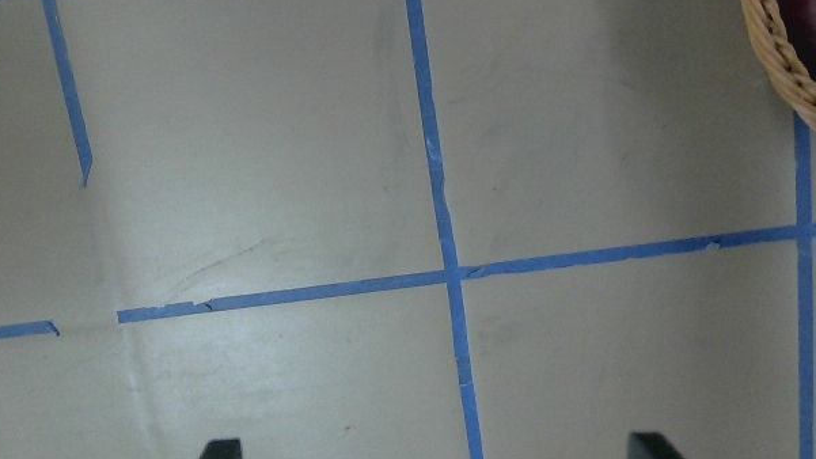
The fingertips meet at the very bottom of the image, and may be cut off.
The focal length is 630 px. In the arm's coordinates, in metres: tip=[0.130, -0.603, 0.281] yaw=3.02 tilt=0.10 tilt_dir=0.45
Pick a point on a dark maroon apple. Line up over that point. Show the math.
Dark maroon apple: at (796, 2)
Going straight down, the gripper lands at: (436, 246)
Error right in the picture ≈ 0.209 m
Error up in the picture ≈ 0.152 m
Picture right, in the arm's axes = (cos(yaw), sin(yaw)) = (cos(3.02), sin(3.02)) = (-0.993, 0.121)
Picture up, in the arm's axes = (-sin(yaw), cos(yaw)) = (-0.121, -0.993)
Move = error right × picture right + error up × picture up = 0.209 × (-0.993, 0.121) + 0.152 × (-0.121, -0.993) = (-0.226, -0.126) m
Goal = tip + move = (0.130, -0.603) + (-0.226, -0.126) = (-0.096, -0.729) m
Distance to move = √((-0.226)² + (-0.126)²) = 0.259 m
Lined up before moving (within 0.02 m)? 0.259 ≥ 0.02, so no
